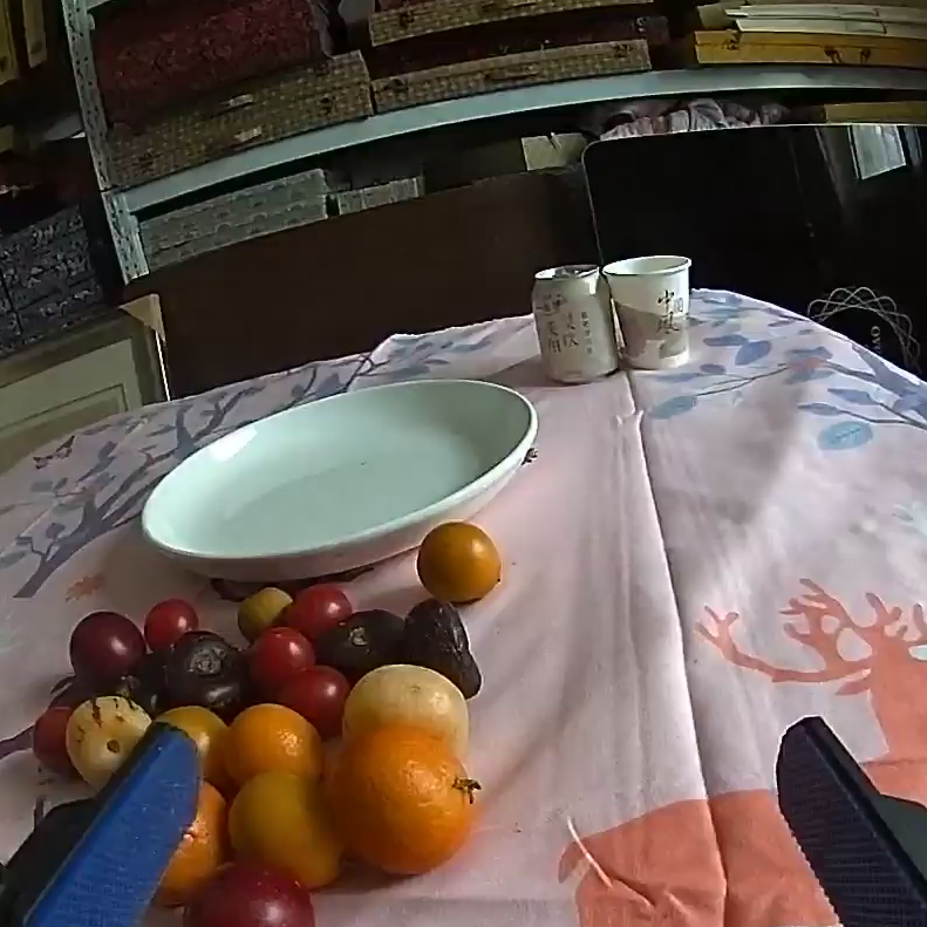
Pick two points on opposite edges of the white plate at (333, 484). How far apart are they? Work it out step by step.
Physical size ~ 24.4 cm
Opposite edges: (146, 537), (536, 428)
Size in pixels = sqrt((536 - 146)**2 + (537 - 428)**2) = 405 px
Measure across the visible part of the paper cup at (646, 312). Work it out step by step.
Physical size ~ 5.8 cm
Opposite edges: (615, 312), (687, 312)
Size in pixels = 687 - 615 = 72 px
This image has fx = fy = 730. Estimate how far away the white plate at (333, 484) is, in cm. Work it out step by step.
Distance = focal length * physical size / size in pixels = 730 * 24.4 / 405 = 44.0 cm
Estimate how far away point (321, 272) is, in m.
1.284
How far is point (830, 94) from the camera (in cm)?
120.0
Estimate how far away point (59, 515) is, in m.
0.549
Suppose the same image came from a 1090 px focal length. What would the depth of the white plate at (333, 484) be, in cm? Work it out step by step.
Distance = focal length * physical size / size in pixels = 1090 * 24.4 / 405 = 65.7 cm
